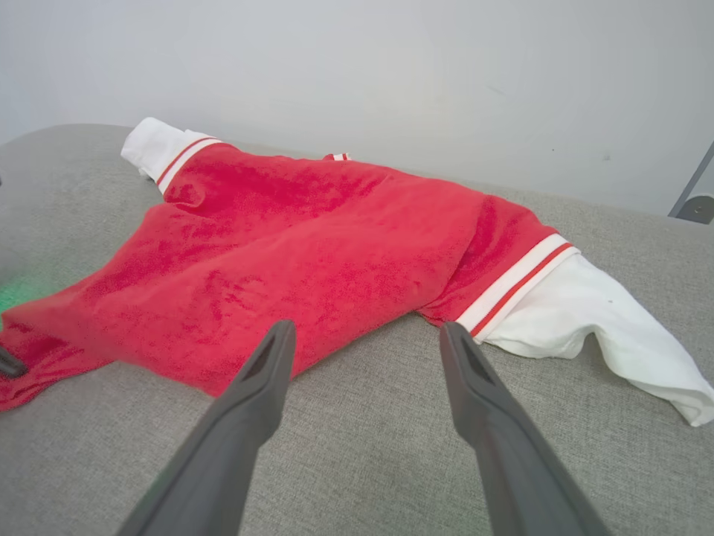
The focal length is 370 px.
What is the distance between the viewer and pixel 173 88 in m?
0.630

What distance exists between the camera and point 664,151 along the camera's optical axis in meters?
0.414

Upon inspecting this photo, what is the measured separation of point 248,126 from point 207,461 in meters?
0.645

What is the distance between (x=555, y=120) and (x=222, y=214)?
1.315 ft

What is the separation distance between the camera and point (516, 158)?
1.609 feet

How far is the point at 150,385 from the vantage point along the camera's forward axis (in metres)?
0.215

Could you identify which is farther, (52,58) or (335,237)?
(52,58)

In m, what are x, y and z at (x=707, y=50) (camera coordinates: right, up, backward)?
(0.344, 0.213, -0.337)

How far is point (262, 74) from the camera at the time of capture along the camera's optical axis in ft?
1.793

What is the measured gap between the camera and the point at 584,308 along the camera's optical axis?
0.623ft

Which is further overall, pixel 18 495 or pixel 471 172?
pixel 471 172

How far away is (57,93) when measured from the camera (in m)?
0.750

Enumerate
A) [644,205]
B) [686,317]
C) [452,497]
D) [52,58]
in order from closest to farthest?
[452,497] < [686,317] < [644,205] < [52,58]

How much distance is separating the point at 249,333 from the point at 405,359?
0.090m

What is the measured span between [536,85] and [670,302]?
0.304 m

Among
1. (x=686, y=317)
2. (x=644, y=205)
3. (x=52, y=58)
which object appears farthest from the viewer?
(x=52, y=58)

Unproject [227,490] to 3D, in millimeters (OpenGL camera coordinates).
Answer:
(-25, -42, -69)

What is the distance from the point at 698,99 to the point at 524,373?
1.292 ft

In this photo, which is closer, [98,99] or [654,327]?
[654,327]

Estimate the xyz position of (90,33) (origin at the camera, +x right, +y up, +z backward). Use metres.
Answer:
(-0.457, 0.402, -0.612)

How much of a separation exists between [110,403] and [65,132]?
0.491 meters

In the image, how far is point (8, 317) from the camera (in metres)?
0.232

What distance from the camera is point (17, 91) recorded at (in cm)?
79.8
